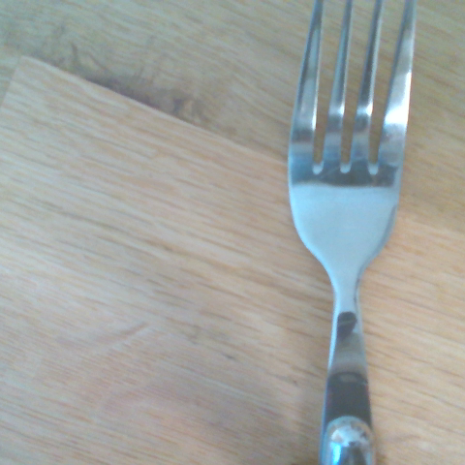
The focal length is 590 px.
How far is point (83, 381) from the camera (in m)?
0.141
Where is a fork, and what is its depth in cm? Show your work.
Pixel: (349, 208)
Edges: (294, 225), (390, 234)
Size in the image = √((390 - 294)² + (234 - 225)²) = 96 px
Actual size ≈ 2.2 cm
Distance = focal length × actual size / size in the image = 590 × 2.2 / 96 = 13.5 cm
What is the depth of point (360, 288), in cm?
14.1
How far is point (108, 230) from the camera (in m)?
0.141
